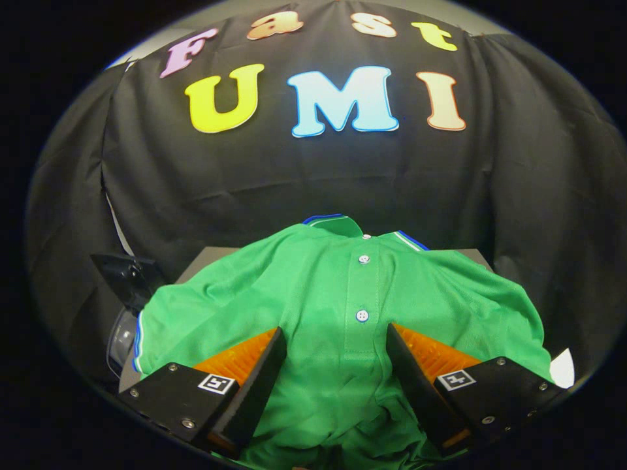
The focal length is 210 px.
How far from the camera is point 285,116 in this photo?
0.615 metres

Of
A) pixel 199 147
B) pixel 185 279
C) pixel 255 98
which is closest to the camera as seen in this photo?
pixel 185 279

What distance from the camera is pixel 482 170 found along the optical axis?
0.591 m

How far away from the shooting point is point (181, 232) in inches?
30.10

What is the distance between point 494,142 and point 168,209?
1.294 m

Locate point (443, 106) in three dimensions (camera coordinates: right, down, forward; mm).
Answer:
(425, -527, 506)

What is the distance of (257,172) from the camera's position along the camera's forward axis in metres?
0.711

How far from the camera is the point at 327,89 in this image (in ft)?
1.794

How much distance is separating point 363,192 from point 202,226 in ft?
2.064

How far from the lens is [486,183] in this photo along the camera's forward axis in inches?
23.56

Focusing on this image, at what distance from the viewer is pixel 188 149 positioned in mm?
646

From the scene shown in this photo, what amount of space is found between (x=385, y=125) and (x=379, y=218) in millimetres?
378

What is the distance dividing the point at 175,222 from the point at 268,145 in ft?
1.648

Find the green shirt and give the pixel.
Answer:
(340, 306)

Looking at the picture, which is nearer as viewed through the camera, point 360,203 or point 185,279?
point 185,279

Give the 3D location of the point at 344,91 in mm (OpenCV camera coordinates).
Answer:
(81, -541, 540)

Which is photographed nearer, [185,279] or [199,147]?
[185,279]

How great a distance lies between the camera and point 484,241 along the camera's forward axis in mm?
703
